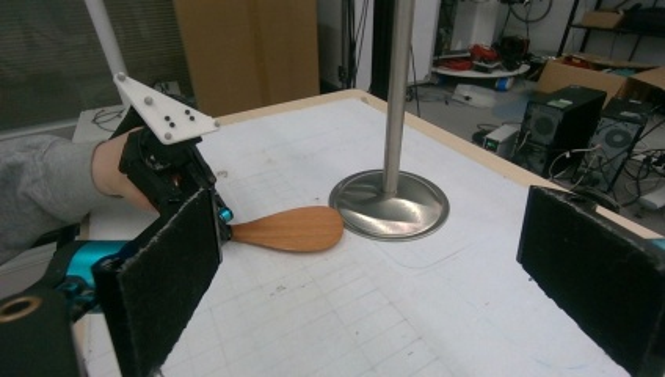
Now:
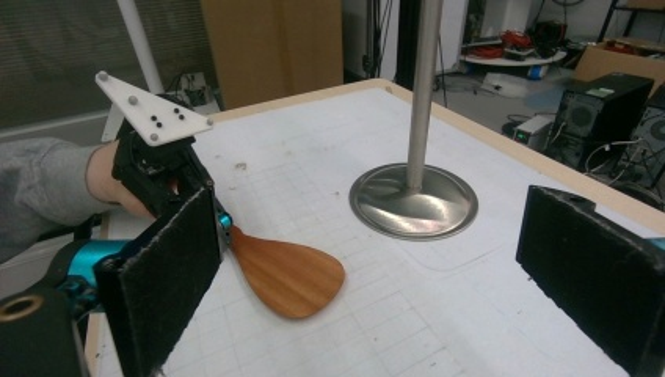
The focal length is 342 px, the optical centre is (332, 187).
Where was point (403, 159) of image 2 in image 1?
[379, 166]
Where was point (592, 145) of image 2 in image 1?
[554, 152]
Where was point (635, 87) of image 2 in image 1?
[591, 98]
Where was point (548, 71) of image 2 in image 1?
[513, 83]
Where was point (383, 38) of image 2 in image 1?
[358, 49]
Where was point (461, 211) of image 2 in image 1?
[434, 213]
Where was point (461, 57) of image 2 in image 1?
[433, 69]
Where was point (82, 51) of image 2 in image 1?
[49, 58]
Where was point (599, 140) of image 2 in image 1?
[560, 148]
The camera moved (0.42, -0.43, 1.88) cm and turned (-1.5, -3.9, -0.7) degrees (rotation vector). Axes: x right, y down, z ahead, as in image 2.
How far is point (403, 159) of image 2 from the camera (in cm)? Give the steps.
In image 1: (379, 166)
Lens distortion: small
Without the rotation = (379, 166) rotated by (1.5, 3.9, 0.7) degrees = (403, 157)
Disparity in y = 157 - 159 = -2 px, too small to triangulate
Estimated depth: about 47.7 cm
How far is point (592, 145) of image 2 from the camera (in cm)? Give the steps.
In image 1: (554, 152)
Lens distortion: small
Without the rotation = (554, 152) rotated by (1.5, 3.9, 0.7) degrees = (590, 144)
Disparity in x = 590 - 592 = -2 px, too small to triangulate
Estimated depth: about 149.1 cm
